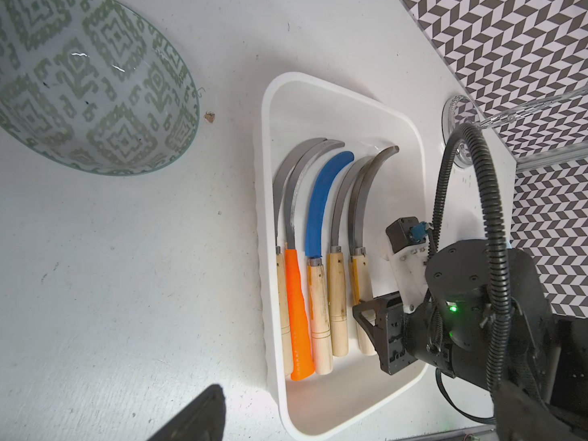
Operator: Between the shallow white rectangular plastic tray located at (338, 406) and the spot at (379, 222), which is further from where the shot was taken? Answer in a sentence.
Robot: The more distant is the spot at (379, 222).
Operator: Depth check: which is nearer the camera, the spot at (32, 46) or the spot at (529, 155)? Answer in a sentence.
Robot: The spot at (32, 46) is the nearer one.
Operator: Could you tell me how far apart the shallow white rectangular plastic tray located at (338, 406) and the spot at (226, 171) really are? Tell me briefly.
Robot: About 28.1 cm.
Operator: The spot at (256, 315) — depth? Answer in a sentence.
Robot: It's roughly 32.4 cm from the lens.
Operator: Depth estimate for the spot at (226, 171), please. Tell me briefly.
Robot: 31.8 cm.
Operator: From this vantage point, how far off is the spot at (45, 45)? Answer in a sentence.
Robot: It's 23.7 cm away.
